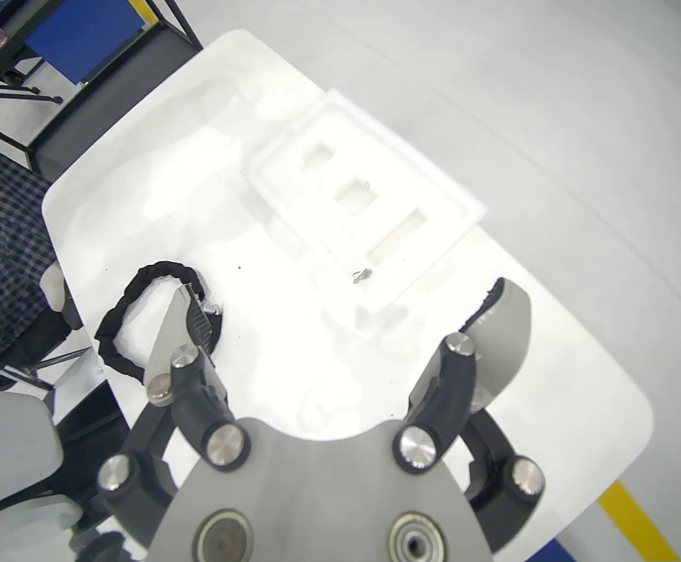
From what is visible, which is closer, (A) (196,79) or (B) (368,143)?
(B) (368,143)

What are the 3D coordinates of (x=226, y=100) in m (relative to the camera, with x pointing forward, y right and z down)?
(0.477, -0.204, -0.328)

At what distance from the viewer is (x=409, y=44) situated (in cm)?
115.7

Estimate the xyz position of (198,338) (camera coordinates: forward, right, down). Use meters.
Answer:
(0.097, -0.051, 0.026)

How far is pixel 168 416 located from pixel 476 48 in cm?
164.4

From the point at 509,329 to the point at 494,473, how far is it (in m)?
0.043

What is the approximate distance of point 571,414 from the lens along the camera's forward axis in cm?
28.9

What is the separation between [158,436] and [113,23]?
7.341 feet

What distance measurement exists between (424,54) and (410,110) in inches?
13.37

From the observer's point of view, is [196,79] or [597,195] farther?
[597,195]

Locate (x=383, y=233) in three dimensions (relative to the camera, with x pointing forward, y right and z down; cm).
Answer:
(34.8, 6.9, -5.0)

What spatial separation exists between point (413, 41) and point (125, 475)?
1.660 metres

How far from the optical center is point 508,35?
107.8cm

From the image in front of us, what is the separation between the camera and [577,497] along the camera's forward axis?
266mm

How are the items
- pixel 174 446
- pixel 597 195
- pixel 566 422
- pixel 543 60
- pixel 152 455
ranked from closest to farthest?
pixel 152 455
pixel 566 422
pixel 174 446
pixel 597 195
pixel 543 60

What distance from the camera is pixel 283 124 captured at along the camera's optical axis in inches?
17.59

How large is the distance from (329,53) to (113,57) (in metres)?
1.400

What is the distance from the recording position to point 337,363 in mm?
353

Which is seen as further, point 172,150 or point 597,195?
point 597,195

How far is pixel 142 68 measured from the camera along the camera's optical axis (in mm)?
816

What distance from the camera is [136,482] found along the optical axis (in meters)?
0.061

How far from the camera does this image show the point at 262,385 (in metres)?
0.363

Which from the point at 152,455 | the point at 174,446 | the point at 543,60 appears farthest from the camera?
the point at 543,60
